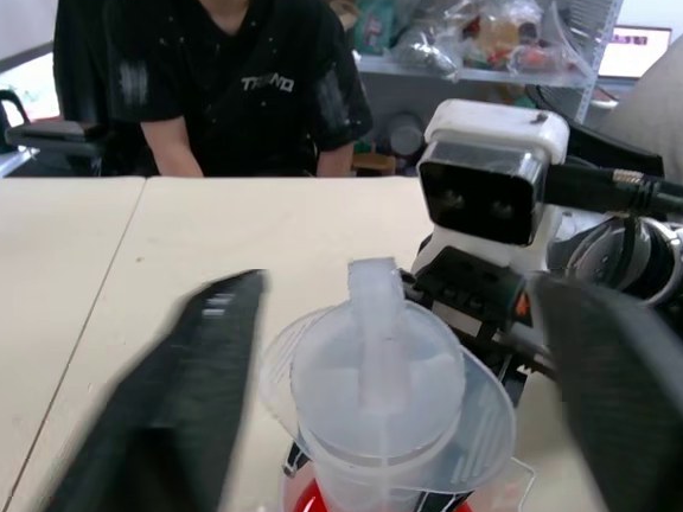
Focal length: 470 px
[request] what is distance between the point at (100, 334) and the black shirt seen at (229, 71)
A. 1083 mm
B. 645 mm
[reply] B.
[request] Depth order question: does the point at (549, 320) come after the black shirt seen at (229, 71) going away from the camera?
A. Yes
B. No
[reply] B.
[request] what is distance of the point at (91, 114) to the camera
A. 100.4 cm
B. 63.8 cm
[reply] A.
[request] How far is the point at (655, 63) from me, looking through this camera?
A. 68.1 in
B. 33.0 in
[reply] B.
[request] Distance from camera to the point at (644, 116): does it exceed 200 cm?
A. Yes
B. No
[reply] B.
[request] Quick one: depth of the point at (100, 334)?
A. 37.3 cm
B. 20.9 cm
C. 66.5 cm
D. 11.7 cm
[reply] A.
